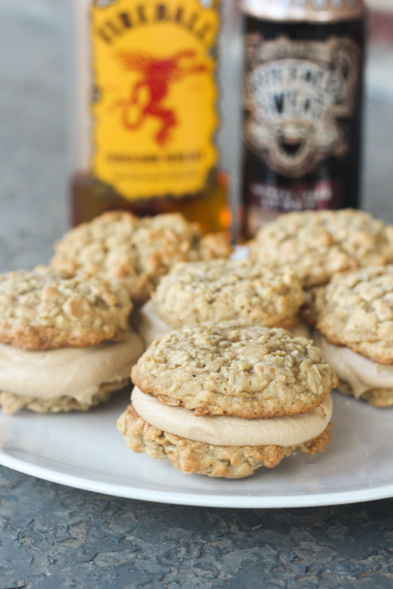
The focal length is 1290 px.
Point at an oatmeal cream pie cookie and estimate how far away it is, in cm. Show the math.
Pixel: (228, 399)
Edge pixels: (124, 412), (334, 385)
Size in the image = √((334 - 124)² + (412 - 385)²) = 212 px
Physical size ≈ 7.4 cm
Distance = focal length × physical size / size in the image = 1290 × 7.4 / 212 = 45.0 cm
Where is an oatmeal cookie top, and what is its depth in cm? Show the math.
Pixel: (234, 371)
Edge pixels: (135, 366), (335, 378)
Size in the image = √((335 - 135)² + (378 - 366)²) = 200 px
Physical size ≈ 7.1 cm
Distance = focal length × physical size / size in the image = 1290 × 7.1 / 200 = 45.8 cm
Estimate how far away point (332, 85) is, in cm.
67.4
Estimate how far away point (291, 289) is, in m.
0.521
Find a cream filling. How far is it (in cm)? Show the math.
Pixel: (233, 425)
Edge pixels: (138, 413), (322, 430)
Size in the image = √((322 - 138)² + (430 - 413)²) = 185 px
Physical size ≈ 6.4 cm
Distance = focal length × physical size / size in the image = 1290 × 6.4 / 185 = 44.6 cm
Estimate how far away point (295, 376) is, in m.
0.458
